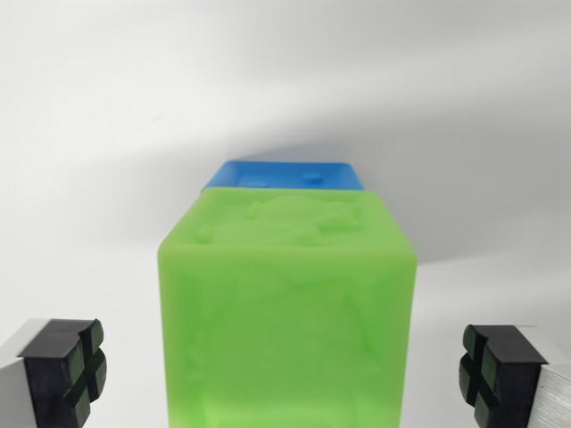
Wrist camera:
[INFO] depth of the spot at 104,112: 7.3 inches
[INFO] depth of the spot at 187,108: 7.3 inches
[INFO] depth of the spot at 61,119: 7.4 inches
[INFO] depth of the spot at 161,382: 8.9 inches
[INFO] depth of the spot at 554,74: 7.0 inches
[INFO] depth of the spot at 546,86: 7.1 inches
